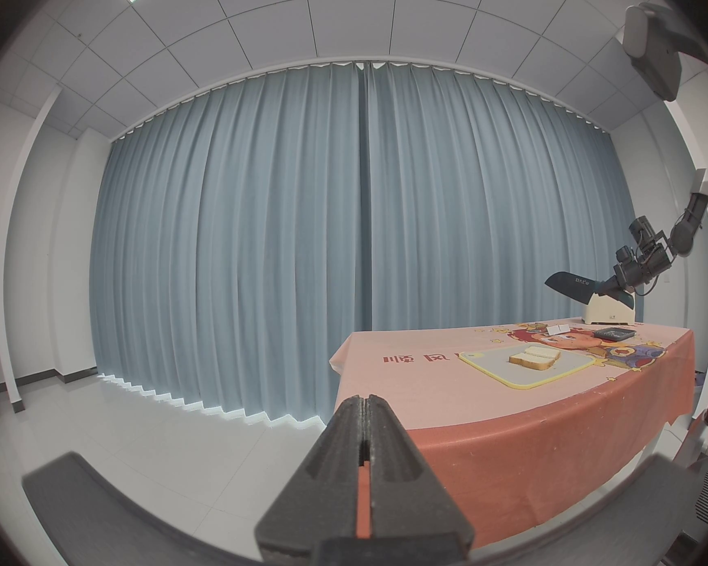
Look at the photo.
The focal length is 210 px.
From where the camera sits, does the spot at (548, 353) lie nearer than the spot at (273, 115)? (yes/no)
Yes.
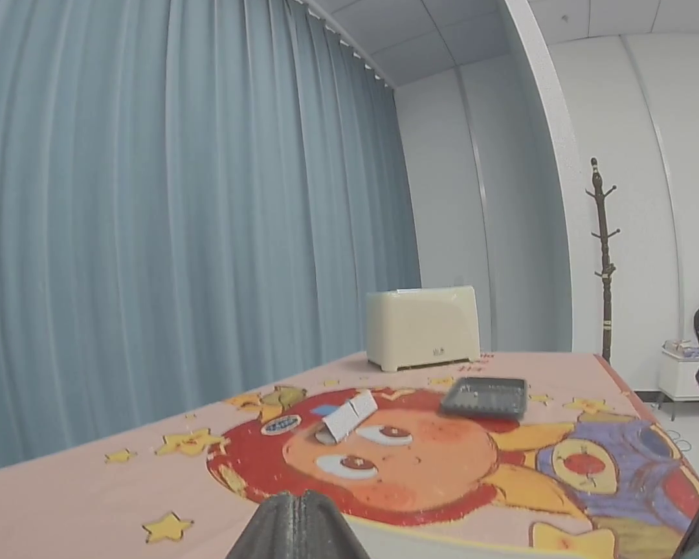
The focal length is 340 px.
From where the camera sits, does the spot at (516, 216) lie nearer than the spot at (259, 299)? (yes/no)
No.
